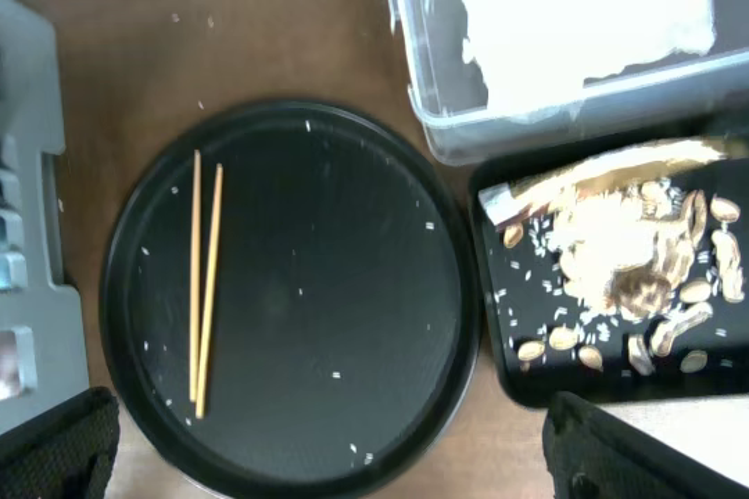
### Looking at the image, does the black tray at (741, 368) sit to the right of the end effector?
yes

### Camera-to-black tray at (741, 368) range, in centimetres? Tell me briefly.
Looks like 31.1 cm.

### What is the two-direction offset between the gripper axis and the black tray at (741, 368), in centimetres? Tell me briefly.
Shift 28.6 cm to the right and 13.4 cm down.

